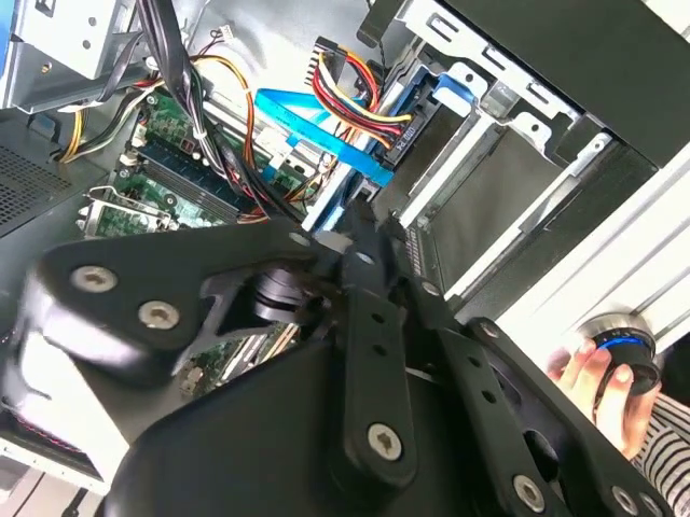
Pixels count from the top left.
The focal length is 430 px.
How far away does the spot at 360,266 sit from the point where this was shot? 120mm
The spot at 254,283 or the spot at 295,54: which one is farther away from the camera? the spot at 295,54
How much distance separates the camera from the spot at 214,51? 322mm
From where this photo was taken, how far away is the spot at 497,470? 67mm
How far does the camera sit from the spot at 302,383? 75mm
